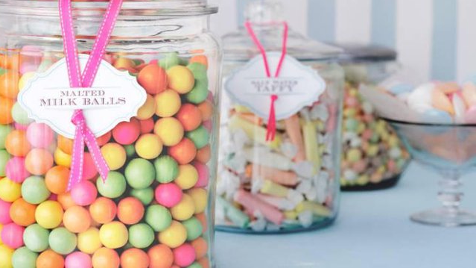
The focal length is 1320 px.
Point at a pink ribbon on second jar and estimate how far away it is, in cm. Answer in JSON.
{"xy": [90, 65], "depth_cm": 92.1}
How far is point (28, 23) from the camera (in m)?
0.955
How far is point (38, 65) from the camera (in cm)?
93.8
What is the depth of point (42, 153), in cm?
93.1
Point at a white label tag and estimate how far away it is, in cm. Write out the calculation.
Location: (93, 101)
Edges: (17, 99), (145, 98)
Apparent size = √((145 − 17)² + (99 − 98)²) = 128 px
True size ≈ 8.9 cm
Distance from the camera = focal length × true size ÷ apparent size = 1320 × 8.9 ÷ 128 = 91.8 cm
